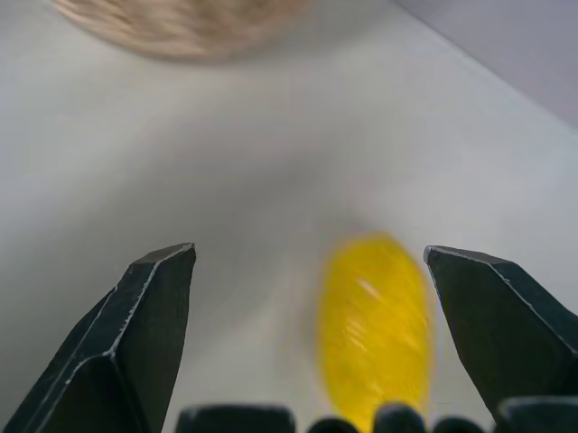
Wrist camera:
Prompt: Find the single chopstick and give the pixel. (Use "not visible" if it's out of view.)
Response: not visible

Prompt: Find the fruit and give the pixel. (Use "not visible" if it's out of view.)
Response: <378, 326>

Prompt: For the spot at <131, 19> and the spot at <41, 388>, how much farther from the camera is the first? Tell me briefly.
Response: Depth difference is 124 millimetres.

